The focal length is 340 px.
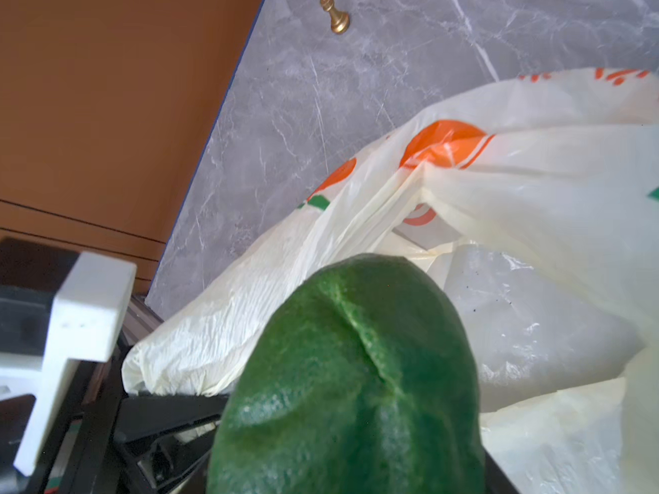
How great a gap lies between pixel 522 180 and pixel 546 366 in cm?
22.4

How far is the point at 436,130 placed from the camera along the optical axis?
14.4cm

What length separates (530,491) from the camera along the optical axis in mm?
264

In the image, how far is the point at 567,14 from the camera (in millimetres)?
329

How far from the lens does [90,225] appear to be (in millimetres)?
577

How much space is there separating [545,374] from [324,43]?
1.609ft

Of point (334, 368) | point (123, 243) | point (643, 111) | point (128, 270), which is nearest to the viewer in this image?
point (334, 368)

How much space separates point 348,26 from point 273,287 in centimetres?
45.9

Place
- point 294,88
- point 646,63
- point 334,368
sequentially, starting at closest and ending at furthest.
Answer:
point 334,368
point 646,63
point 294,88

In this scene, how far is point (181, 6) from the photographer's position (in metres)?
0.57

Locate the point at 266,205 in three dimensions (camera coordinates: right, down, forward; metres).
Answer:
(-0.090, -0.057, 0.503)

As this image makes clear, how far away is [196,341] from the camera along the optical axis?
0.573 feet

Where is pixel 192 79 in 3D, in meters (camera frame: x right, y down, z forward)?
(-0.235, -0.271, 0.611)

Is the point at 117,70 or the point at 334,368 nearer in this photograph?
the point at 334,368

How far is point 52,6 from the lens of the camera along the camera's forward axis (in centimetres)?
47.1

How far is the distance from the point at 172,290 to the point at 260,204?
21.6cm

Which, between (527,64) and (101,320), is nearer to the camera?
(101,320)

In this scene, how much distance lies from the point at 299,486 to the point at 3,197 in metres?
0.62

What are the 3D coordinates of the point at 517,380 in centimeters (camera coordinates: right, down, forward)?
(16.8, 11.1, 28.6)

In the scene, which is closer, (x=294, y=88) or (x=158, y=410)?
(x=158, y=410)

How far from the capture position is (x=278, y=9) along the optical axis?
1.924ft

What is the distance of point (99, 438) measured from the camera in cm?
16.5

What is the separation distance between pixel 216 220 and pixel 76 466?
0.43 m
